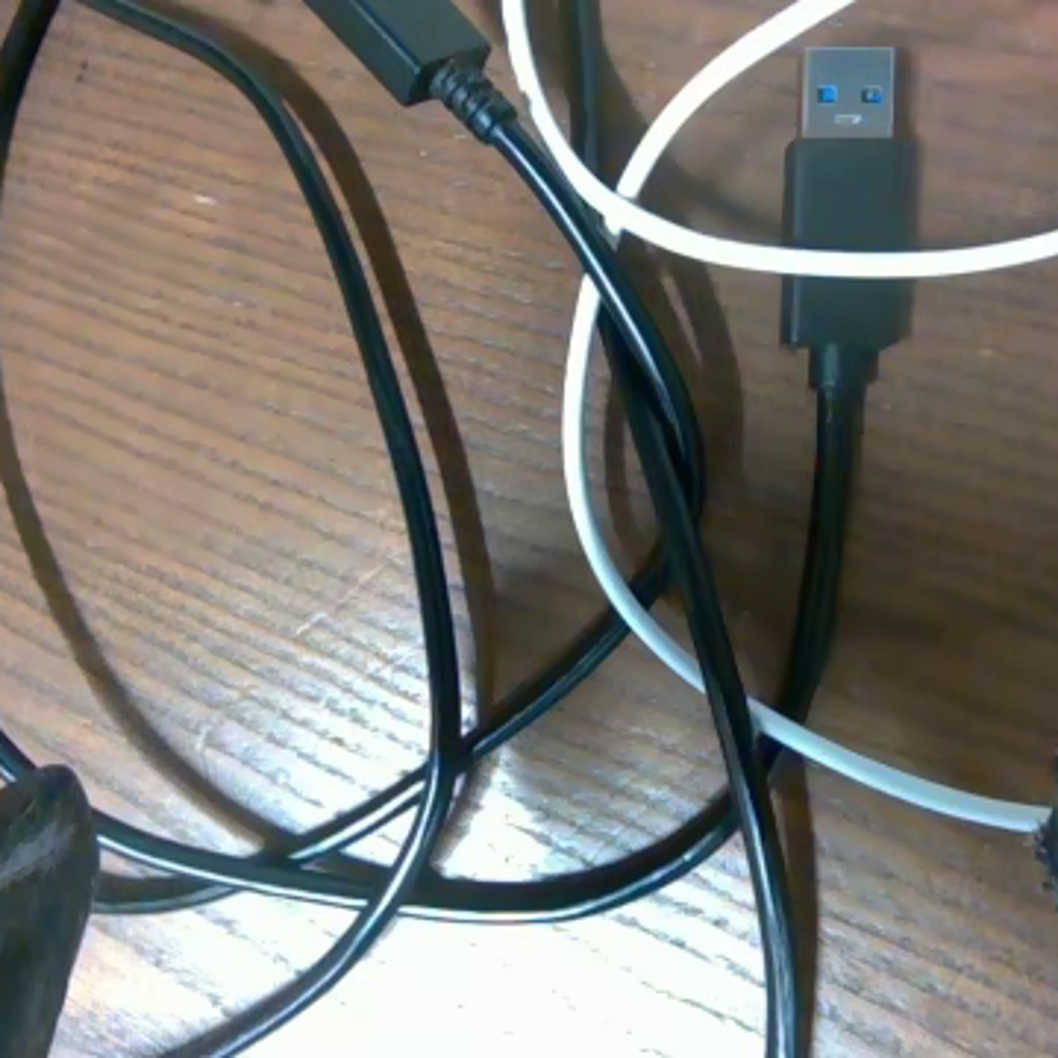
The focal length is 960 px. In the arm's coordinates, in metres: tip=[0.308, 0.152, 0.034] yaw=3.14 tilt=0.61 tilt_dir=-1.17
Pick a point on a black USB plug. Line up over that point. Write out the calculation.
Black USB plug: at (850, 192)
Spot straight below the gripper: (634, 806)
Error right in the image: about 0.033 m
Error up in the image: about 0.083 m
Image right, in the arm's axes = (cos(yaw), sin(yaw)) = (cos(3.14), sin(3.14)) = (-1.000, 0.002)
Image up, in the arm's axes = (-sin(yaw), cos(yaw)) = (-0.002, -1.000)
Move = error right * image right + error up * image up = 0.033 * (-1.000, 0.002) + 0.083 * (-0.002, -1.000) = (-0.033, -0.083) m
Target = tip + move = (0.308, 0.152) + (-0.033, -0.083) = (0.275, 0.069) m
Distance to move = sqrt((-0.033)^2 + (-0.083)^2) = 0.089 m
Already lined up (within 0.02 m)? 0.089 >= 0.02, so no
